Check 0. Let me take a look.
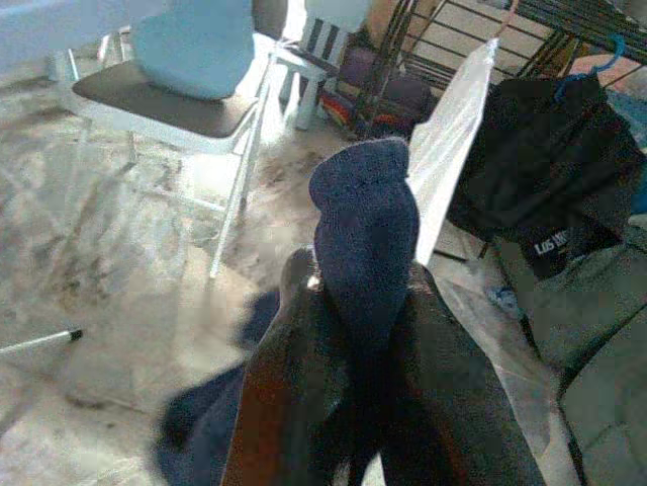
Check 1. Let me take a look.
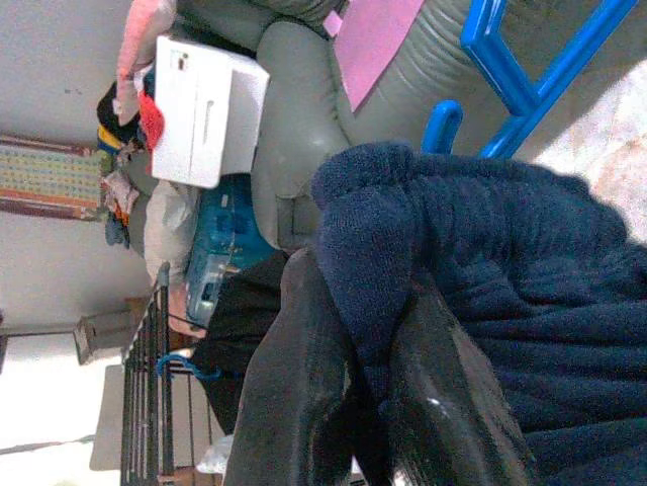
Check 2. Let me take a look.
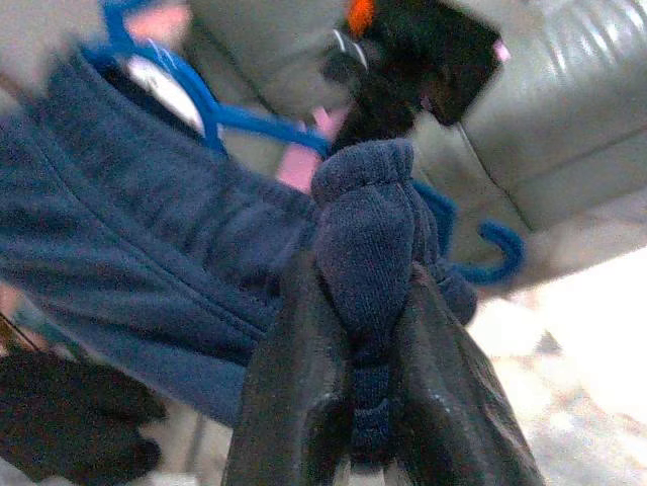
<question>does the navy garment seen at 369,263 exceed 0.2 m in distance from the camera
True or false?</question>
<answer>False</answer>
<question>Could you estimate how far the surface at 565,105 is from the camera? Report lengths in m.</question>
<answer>0.676</answer>
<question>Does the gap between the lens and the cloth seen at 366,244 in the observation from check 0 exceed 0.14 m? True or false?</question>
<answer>False</answer>
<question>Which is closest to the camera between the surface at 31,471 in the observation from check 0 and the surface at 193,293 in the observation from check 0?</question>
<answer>surface at 31,471 in the observation from check 0</answer>
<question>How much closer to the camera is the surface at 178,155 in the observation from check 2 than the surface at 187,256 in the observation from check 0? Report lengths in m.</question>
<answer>0.968</answer>
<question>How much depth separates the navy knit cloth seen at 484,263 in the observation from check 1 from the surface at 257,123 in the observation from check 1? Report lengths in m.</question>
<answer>1.060</answer>
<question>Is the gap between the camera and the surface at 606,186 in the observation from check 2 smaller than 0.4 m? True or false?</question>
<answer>False</answer>
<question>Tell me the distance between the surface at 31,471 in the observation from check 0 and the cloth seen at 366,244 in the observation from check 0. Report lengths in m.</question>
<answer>0.882</answer>
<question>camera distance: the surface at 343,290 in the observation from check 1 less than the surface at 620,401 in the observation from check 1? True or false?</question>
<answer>True</answer>
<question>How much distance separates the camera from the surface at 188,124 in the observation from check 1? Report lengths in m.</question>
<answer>1.078</answer>
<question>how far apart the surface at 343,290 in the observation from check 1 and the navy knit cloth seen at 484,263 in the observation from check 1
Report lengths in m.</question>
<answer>0.046</answer>
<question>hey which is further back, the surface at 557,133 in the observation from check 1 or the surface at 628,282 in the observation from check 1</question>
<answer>surface at 557,133 in the observation from check 1</answer>
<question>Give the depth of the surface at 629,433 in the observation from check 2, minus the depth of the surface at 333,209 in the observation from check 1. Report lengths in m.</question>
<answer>0.610</answer>
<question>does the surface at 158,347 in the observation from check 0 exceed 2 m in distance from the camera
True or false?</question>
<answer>False</answer>
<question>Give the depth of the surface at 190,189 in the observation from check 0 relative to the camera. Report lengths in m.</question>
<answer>1.309</answer>
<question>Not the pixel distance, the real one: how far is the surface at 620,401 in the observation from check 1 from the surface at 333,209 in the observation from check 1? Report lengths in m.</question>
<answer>0.076</answer>
